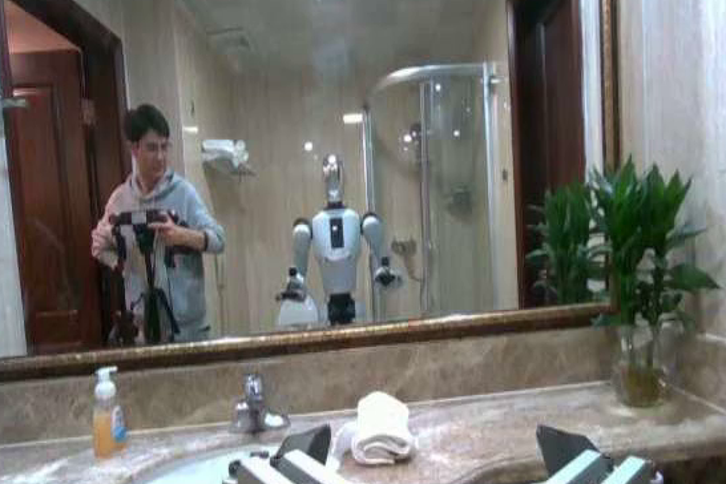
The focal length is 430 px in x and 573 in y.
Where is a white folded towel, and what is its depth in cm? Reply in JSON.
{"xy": [380, 428], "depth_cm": 84.8}
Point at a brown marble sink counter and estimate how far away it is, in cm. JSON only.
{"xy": [515, 434], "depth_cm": 92.9}
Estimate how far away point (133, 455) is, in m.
0.997
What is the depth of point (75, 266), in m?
2.194
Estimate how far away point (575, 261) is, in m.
1.292
